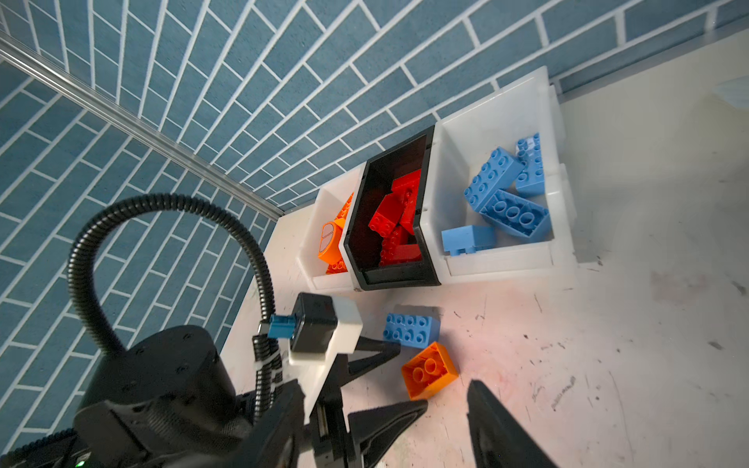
When the orange brick near column 430, row 371 is the comparison point, does the black bin near column 407, row 156 sit closer to the camera or farther from it?
A: closer
B: farther
-> B
Right or left: which way would the light blue brick near column 500, row 171 need to move to be horizontally centred in the frame?
A: left
B: right
-> A
Tell me if the light blue brick near column 500, row 171 is up or down from the orange brick near column 430, row 371 in this photo.
A: down
B: up
-> B
